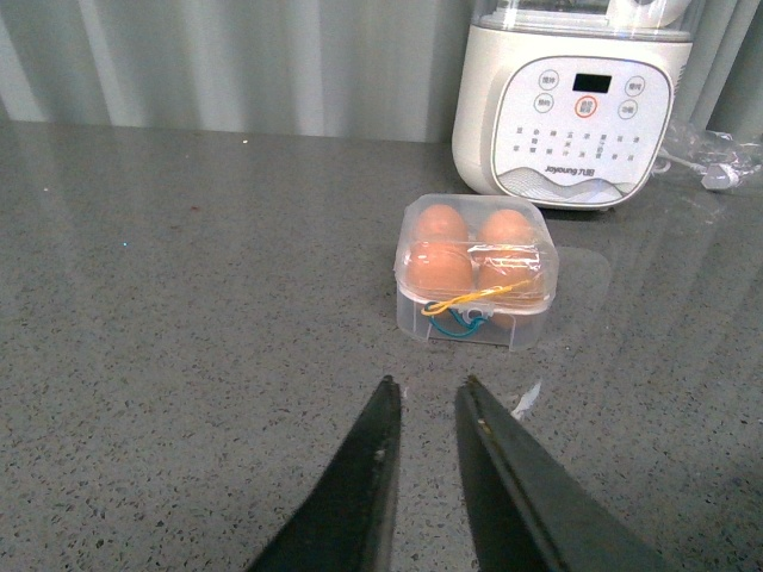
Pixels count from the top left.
**side-to-side offset of the smooth orange-brown egg @ x=438, y=268 from fingertips
Measure in cm.**
Right 2.6 centimetres

**Approach-axis distance from fingertips to the smooth orange-brown egg @ x=438, y=268, please. Measure in cm.**
Approx. 17.8 centimetres

